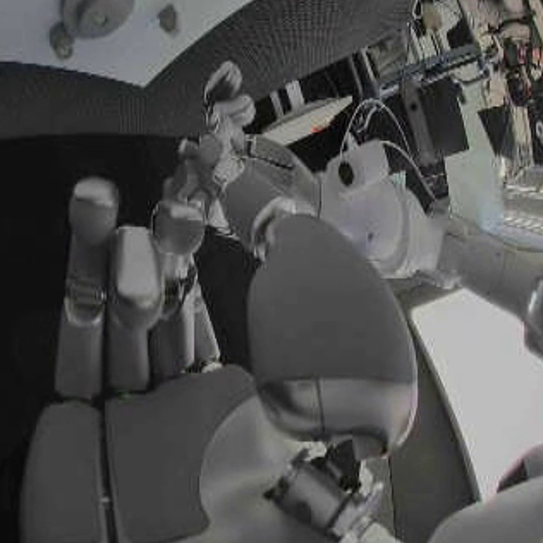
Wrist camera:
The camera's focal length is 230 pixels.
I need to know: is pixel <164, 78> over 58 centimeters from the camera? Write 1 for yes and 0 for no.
0

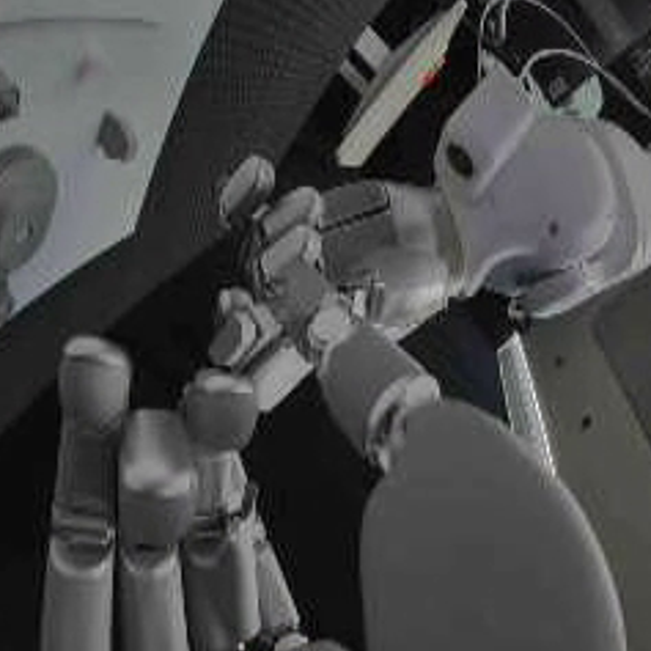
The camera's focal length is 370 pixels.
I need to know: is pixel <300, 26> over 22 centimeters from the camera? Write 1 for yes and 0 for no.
1

